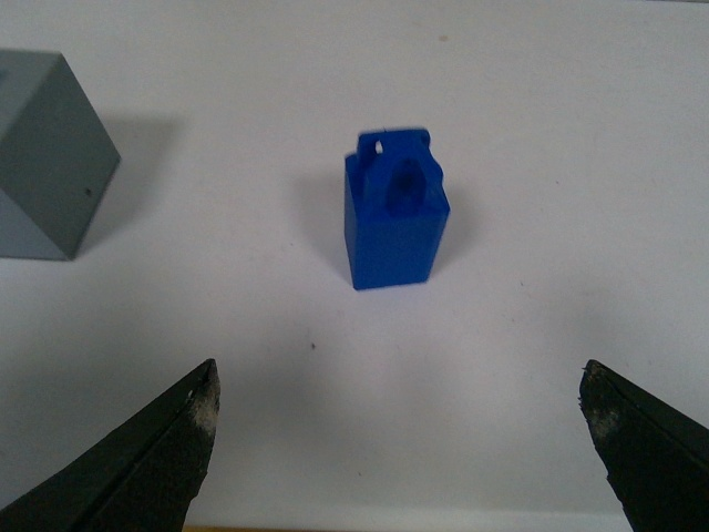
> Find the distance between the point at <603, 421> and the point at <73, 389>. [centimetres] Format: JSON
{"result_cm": 24.1}
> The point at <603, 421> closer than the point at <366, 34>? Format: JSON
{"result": true}
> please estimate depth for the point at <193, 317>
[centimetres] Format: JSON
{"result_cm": 24.9}
